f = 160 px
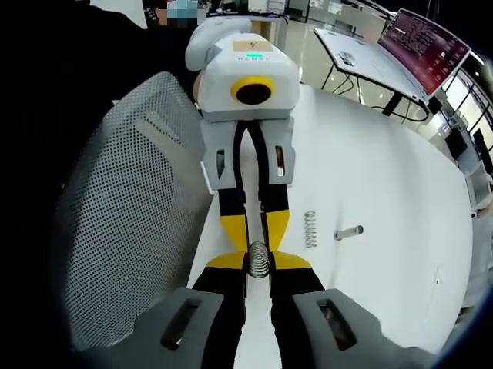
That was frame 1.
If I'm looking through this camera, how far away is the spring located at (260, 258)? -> 106 mm.
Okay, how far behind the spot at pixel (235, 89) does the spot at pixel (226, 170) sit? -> 48 mm.
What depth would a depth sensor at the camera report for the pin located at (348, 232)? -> 176 mm.
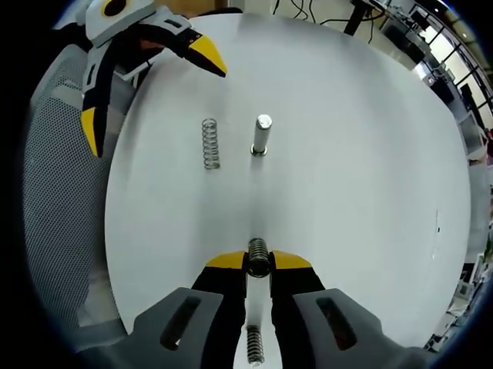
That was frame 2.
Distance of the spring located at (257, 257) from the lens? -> 109 mm.
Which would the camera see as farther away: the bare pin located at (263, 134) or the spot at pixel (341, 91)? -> The spot at pixel (341, 91).
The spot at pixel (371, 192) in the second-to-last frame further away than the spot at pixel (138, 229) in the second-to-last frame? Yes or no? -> Yes.
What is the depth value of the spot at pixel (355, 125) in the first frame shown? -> 315 mm.
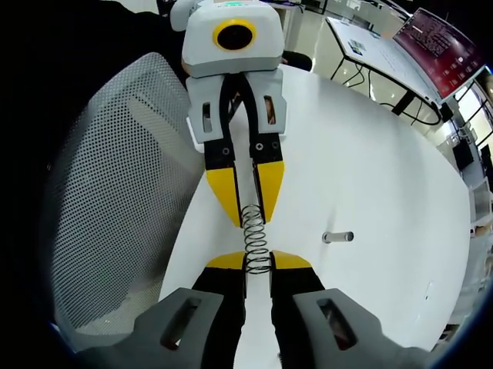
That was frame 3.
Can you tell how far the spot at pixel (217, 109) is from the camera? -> 110 mm.
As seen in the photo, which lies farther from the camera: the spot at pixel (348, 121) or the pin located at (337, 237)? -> The spot at pixel (348, 121).
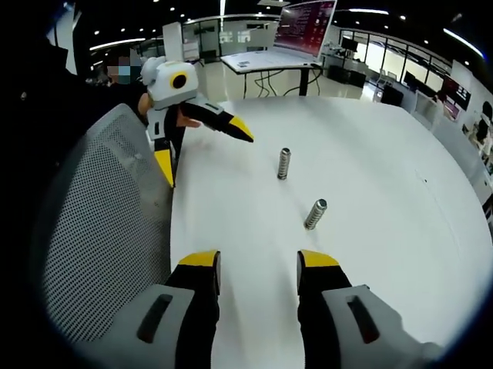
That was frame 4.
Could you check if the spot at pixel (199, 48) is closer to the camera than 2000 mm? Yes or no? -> No.
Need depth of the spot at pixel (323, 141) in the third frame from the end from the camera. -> 164 mm.
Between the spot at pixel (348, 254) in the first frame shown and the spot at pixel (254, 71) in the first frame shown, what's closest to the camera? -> The spot at pixel (254, 71) in the first frame shown.
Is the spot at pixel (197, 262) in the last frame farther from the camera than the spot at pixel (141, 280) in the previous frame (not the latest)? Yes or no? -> No.
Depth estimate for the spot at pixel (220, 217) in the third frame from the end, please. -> 146 mm.
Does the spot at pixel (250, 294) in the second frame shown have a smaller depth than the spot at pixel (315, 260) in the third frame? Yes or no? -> Yes.
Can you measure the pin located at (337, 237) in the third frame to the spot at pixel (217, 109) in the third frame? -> 179 mm.
